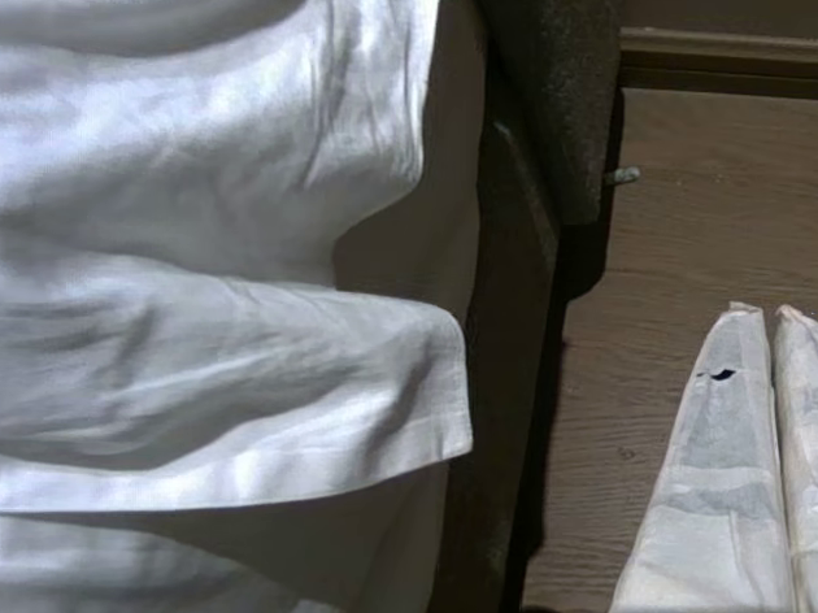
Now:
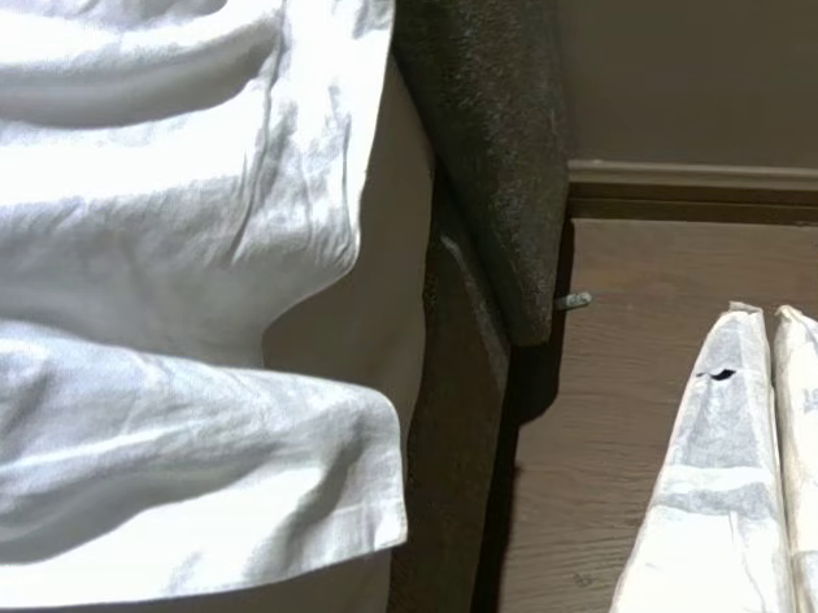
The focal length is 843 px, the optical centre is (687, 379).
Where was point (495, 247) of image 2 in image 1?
[546, 130]
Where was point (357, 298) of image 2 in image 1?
[416, 195]
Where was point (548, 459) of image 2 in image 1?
[595, 335]
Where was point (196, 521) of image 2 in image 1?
[285, 434]
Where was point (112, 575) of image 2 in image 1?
[217, 482]
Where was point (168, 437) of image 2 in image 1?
[258, 362]
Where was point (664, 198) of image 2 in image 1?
[717, 69]
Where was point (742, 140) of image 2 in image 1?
[801, 11]
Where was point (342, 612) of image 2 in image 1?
[407, 495]
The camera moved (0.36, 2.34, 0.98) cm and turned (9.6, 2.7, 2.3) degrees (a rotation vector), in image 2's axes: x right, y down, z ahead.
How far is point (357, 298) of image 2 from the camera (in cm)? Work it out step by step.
Match in image 1: (416, 195)
Lens distortion: small
Corrected for the turn = (416, 195) rotated by (-9.6, -2.7, -2.3) degrees = (373, 349)
Parallax in y = 349 - 298 = 51 px
Pixels from centre = 349 - 379 = -30 px
Depth = (focal length * move down - pixels from centre * move ahead) / parallax = (843 * 2.34 - (-30) * 0.98) / 51 = (1972.62 - (-29.4)) / 51 = 2002.02 / 51 = 39.3 cm
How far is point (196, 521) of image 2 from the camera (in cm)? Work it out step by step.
Match in image 1: (285, 434)
Lens distortion: small
Corrected for the turn = (285, 434) rotated by (-9.6, -2.7, -2.3) degrees = (229, 600)
Parallax in y = 600 - 521 = 79 px
Pixels from centre = 600 - 379 = 221 px
Depth = (focal length * move down - pixels from centre * move ahead) / parallax = (843 * 2.34 - 221 * 0.98) / 79 = (1972.62 - 216.58) / 79 = 1756.04 / 79 = 22.2 cm
